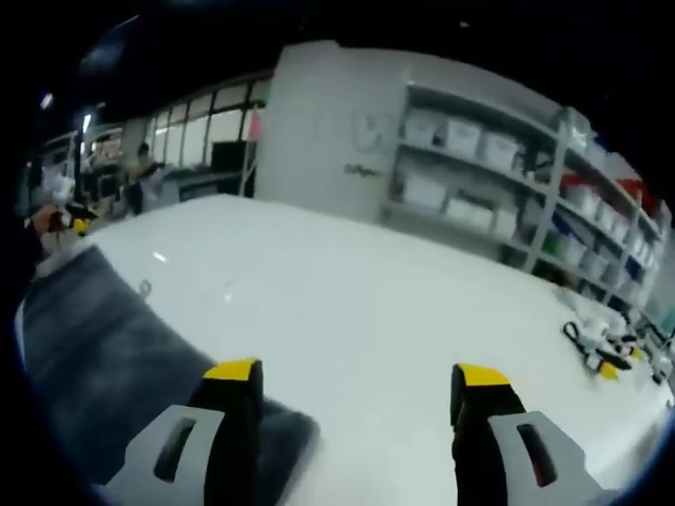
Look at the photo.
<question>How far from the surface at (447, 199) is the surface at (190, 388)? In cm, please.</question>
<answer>220.9</answer>
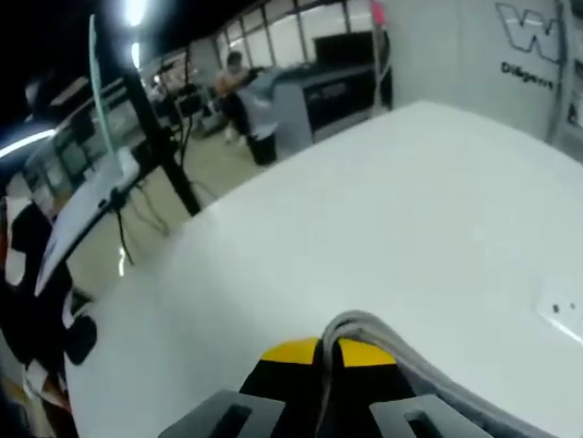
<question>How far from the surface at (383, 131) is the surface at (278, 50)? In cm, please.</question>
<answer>444.2</answer>
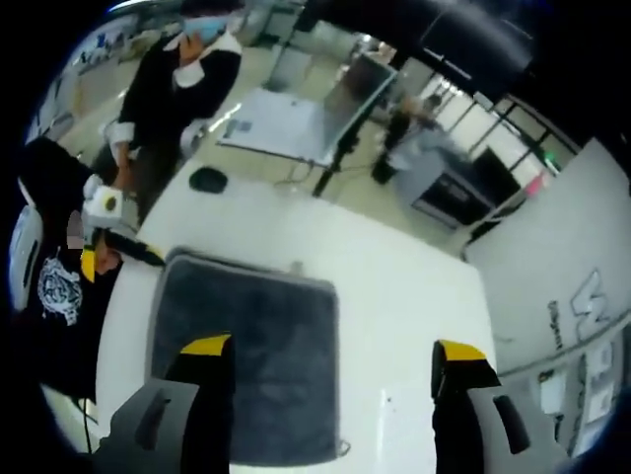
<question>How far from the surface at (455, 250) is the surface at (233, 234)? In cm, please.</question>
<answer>254.9</answer>
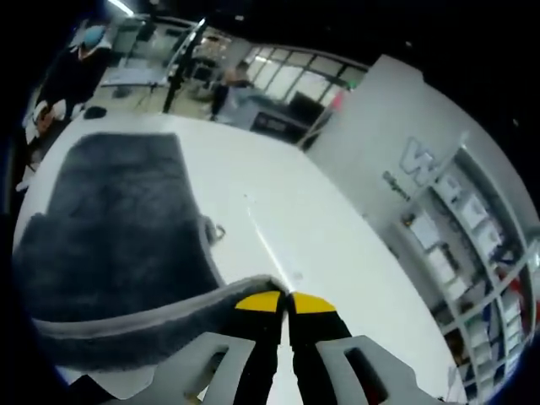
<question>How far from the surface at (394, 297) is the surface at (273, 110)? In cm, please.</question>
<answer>223.8</answer>
